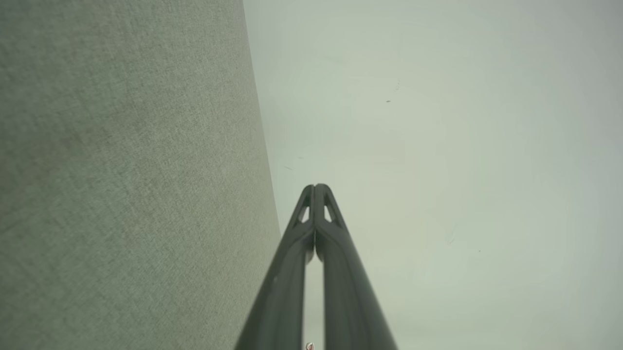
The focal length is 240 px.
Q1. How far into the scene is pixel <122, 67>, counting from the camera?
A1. approx. 153 mm

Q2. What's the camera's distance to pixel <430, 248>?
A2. approx. 697 mm

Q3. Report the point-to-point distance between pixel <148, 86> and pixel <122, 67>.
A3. approx. 23 mm

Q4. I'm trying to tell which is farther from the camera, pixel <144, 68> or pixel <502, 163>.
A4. pixel <502, 163>

